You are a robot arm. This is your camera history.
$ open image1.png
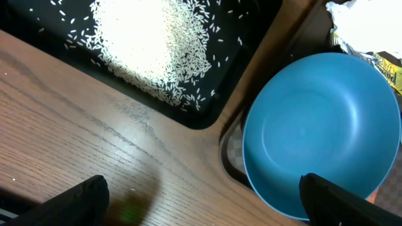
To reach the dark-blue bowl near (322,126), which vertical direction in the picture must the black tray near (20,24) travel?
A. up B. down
B. down
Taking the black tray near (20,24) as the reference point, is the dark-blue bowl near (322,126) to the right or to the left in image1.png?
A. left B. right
B. right
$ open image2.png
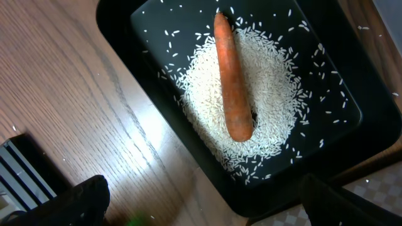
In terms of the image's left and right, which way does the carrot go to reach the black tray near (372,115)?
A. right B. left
A. right
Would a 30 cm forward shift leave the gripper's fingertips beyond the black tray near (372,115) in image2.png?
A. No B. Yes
B. Yes
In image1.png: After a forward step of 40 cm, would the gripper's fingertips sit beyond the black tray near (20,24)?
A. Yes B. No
A. Yes
